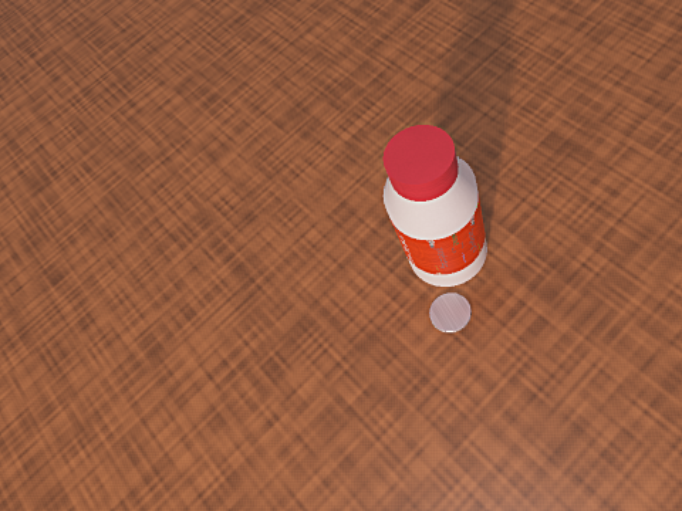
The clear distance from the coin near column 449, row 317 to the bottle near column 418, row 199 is 4 mm.
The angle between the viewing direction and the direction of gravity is 32°.
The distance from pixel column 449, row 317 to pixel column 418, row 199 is 78 mm.
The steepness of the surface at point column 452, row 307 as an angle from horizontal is 0°.
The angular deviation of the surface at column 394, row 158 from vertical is 90°.
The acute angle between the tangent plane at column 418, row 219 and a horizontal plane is 64°.
